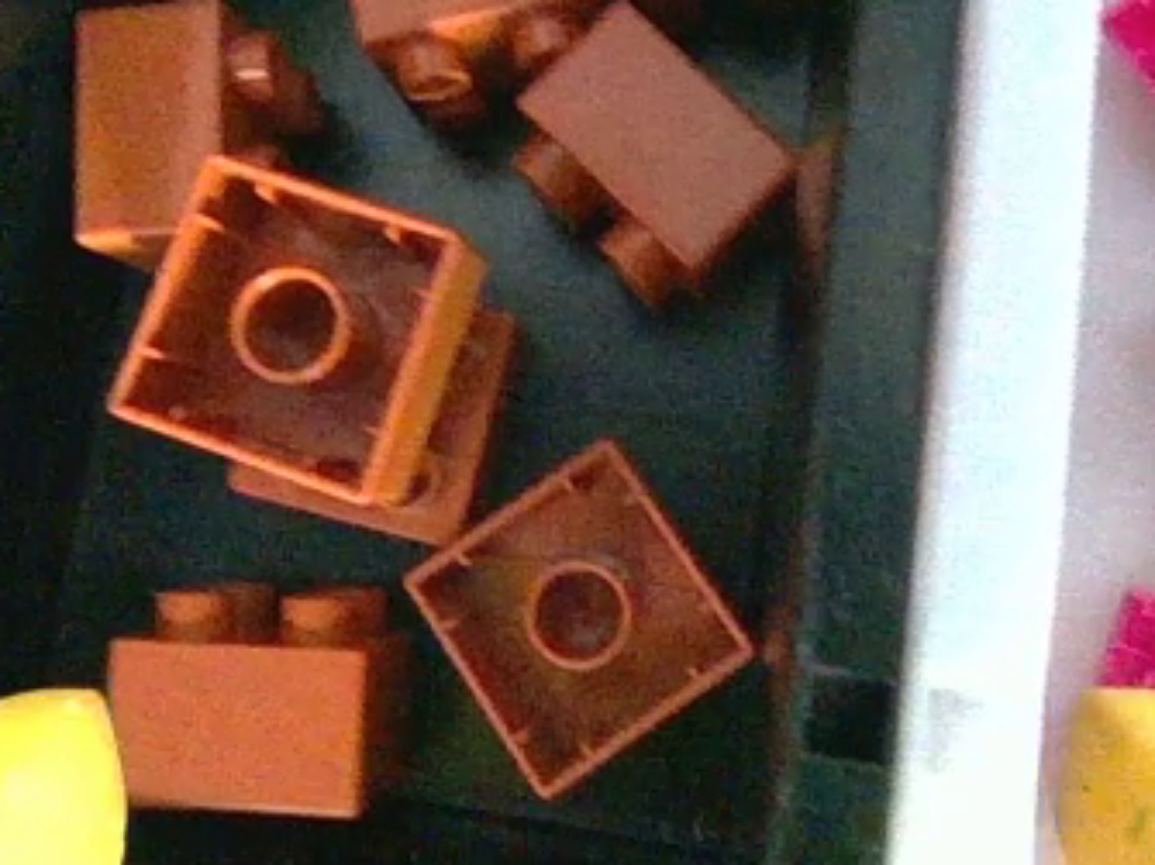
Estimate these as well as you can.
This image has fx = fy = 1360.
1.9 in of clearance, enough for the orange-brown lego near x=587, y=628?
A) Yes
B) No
A
